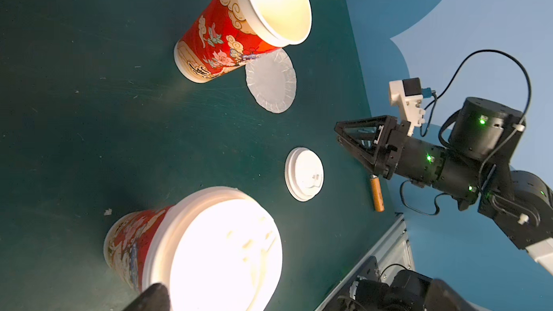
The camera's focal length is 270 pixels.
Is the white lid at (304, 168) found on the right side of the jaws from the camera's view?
Yes
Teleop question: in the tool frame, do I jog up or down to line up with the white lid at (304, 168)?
Down
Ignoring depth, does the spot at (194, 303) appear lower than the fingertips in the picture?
Yes
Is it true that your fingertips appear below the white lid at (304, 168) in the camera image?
Yes
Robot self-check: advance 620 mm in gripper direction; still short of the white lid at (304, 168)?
No
